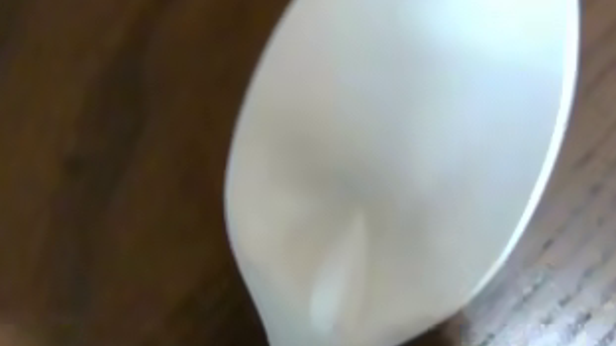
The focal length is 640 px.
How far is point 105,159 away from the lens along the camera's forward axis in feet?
0.297

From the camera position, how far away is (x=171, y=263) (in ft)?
0.307

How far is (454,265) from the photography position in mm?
84

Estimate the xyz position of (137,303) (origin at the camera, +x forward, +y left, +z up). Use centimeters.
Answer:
(9.5, 2.5, -1.9)

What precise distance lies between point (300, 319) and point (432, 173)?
1.03 inches

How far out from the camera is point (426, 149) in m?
0.080

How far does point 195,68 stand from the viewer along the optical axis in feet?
0.286

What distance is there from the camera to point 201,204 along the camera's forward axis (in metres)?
0.091

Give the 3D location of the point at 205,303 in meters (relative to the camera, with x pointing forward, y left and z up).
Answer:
(0.095, 0.015, -0.019)

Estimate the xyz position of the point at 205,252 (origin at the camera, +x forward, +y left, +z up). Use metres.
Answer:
(0.093, 0.015, -0.011)

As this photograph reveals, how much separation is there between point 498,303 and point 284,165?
0.038 m

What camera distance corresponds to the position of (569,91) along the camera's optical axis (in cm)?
8.4

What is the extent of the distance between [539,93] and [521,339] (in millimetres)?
38

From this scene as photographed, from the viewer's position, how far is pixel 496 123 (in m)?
0.079

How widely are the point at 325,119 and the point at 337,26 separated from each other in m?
0.011

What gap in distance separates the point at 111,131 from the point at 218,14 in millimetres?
22

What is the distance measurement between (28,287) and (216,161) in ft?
0.113

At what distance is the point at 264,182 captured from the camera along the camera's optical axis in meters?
0.083
